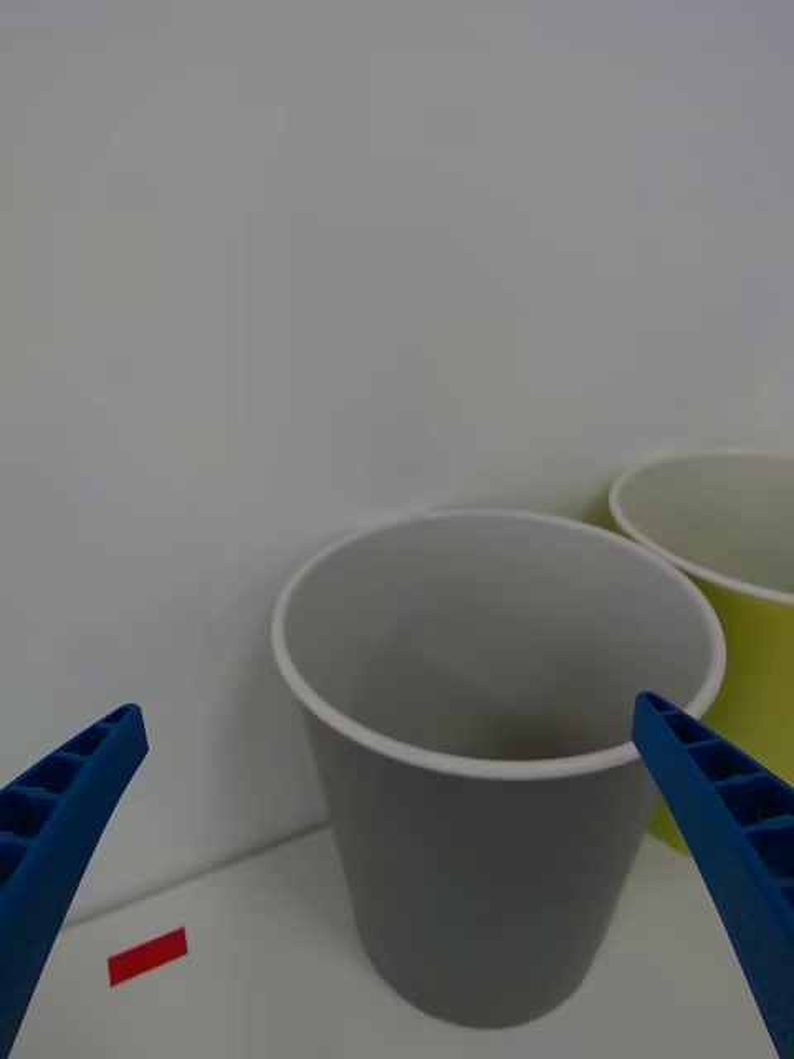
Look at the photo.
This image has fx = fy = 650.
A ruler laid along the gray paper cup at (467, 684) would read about 27.4 centimetres.
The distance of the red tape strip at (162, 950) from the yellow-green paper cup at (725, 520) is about 48.5 centimetres.
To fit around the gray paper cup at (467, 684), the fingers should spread 18.3 centimetres.
